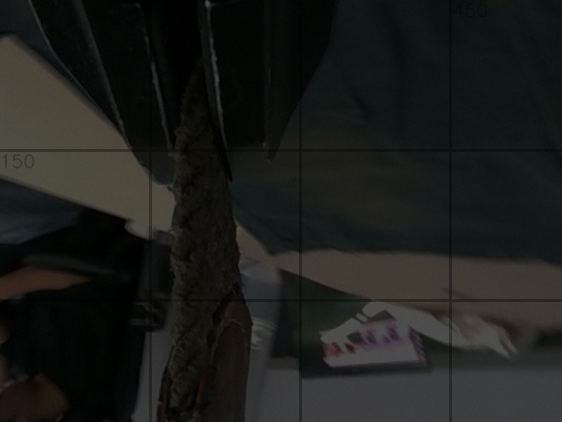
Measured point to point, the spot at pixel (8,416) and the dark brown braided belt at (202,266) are 145cm apart.
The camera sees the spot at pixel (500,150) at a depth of 31cm.
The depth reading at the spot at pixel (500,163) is 32cm.
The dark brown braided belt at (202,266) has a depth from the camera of 7cm.
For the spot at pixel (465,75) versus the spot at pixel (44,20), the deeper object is the spot at pixel (465,75).
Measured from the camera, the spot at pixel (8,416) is 128cm away.
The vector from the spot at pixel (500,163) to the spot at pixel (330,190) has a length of 13cm.
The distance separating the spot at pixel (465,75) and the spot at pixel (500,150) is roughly 6cm.
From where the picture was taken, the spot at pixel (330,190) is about 41cm away.
